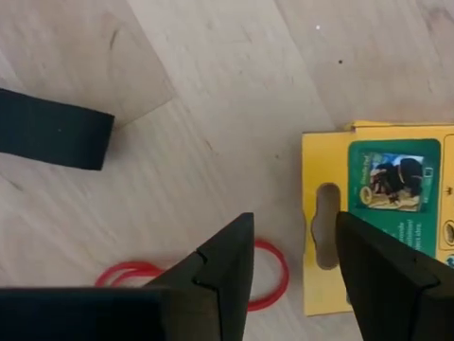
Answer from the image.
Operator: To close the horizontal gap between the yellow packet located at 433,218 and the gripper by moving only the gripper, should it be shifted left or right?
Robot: right
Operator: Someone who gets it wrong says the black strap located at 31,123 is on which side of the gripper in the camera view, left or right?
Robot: right
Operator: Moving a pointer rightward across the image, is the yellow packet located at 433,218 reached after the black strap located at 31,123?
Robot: yes
